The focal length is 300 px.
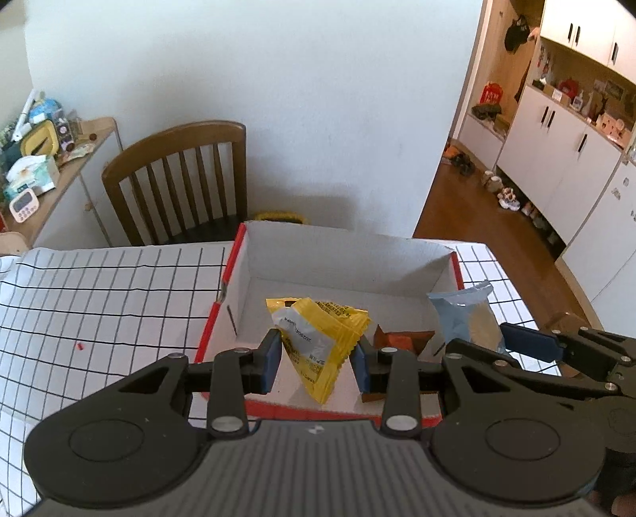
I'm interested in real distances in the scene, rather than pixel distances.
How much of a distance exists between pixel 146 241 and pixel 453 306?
3.144 ft

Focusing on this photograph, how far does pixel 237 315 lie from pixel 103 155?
0.790 meters

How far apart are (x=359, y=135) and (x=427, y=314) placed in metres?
0.817

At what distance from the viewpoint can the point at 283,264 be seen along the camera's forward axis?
405 mm

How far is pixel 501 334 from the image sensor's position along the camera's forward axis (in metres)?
0.157

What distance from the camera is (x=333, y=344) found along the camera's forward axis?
0.411 ft

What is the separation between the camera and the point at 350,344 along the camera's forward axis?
0.407 ft

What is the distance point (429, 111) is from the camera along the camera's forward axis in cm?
96.2

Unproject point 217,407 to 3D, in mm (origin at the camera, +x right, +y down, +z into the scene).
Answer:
(-24, 35, 65)

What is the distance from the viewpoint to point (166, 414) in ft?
0.192

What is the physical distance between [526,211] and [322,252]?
2.306 m

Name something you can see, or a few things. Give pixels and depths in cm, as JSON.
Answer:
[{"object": "wooden chair", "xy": [179, 179], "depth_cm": 84.2}, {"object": "yellow snack packet", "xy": [318, 338], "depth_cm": 12.9}, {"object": "black-gridded white cloth", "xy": [99, 302], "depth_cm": 37.5}, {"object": "red box", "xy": [223, 294], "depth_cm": 29.8}, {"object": "blue cake packet", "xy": [469, 318], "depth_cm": 16.0}, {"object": "brown snack pack", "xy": [402, 338], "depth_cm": 33.1}]

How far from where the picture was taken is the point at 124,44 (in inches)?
23.13

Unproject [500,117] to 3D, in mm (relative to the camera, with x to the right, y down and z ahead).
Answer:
(1592, -1257, 1949)

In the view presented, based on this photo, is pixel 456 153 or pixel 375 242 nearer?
pixel 375 242

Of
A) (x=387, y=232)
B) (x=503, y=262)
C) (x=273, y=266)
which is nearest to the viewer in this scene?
(x=273, y=266)

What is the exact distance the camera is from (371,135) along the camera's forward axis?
1.025 metres

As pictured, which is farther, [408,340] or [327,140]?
[327,140]
